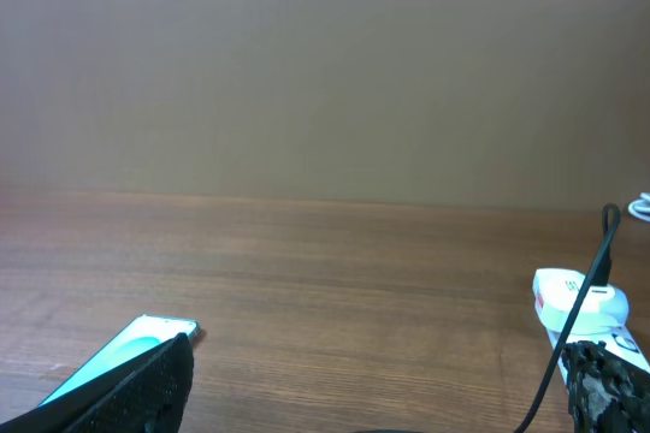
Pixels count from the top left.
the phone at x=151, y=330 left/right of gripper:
Left.
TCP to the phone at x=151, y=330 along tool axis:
8.2 inches.
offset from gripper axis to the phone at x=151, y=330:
Left by 8.5 inches, down by 6.9 inches.
